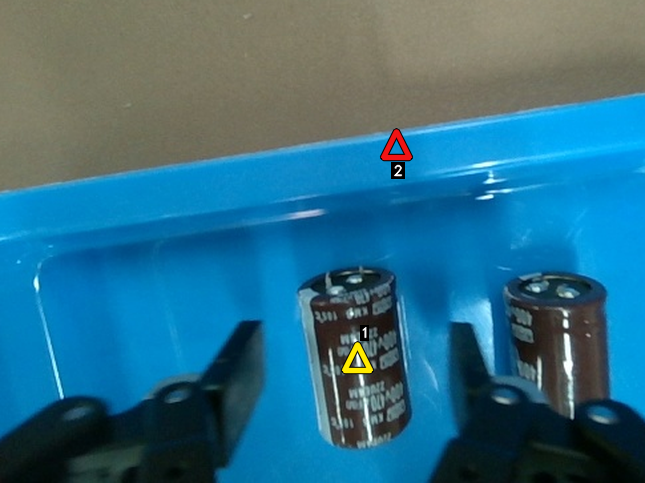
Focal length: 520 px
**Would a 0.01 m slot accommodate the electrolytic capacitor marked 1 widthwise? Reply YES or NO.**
NO.

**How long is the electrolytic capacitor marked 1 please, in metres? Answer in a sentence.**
I'd say 0.053 m.

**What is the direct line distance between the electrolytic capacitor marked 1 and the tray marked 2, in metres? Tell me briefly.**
About 0.061 m apart.

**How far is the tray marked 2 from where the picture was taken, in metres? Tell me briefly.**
Maybe 0.137 m.

